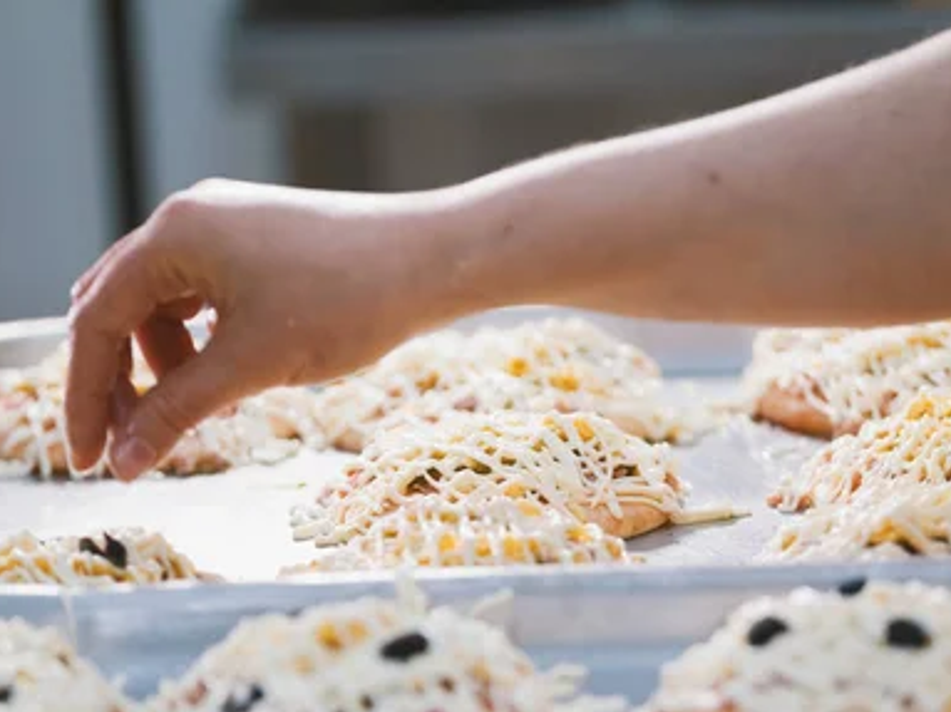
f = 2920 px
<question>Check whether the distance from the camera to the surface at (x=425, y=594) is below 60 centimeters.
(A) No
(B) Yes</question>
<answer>(A) No</answer>
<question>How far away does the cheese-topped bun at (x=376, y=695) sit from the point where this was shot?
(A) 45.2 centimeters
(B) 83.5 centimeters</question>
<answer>(B) 83.5 centimeters</answer>
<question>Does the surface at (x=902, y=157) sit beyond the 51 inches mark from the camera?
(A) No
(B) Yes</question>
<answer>(A) No</answer>
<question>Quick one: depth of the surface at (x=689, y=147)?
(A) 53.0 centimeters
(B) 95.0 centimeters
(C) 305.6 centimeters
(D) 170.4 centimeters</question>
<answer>(B) 95.0 centimeters</answer>
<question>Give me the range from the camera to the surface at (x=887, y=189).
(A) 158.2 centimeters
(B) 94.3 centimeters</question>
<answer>(B) 94.3 centimeters</answer>
